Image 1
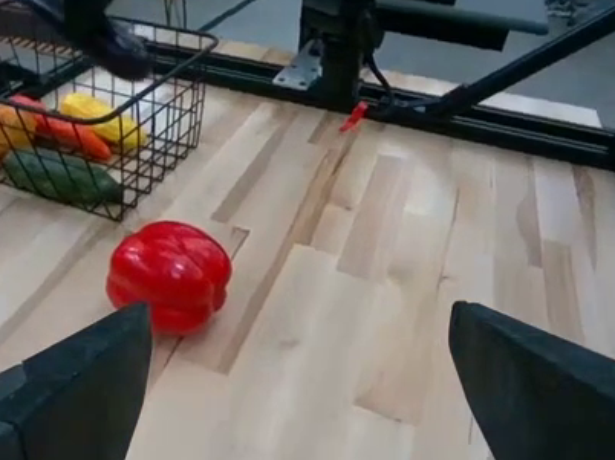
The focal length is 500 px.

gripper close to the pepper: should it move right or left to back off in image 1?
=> Right.
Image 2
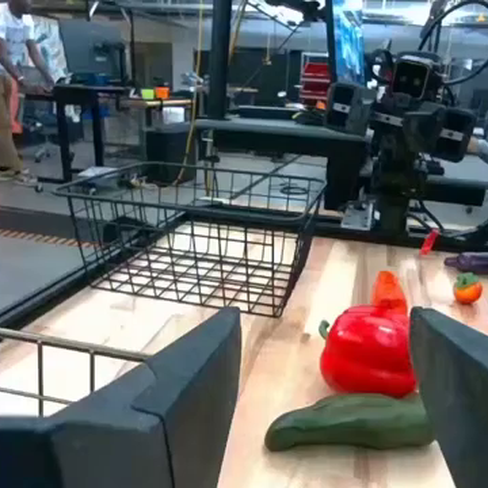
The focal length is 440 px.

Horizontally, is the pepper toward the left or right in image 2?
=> Right.
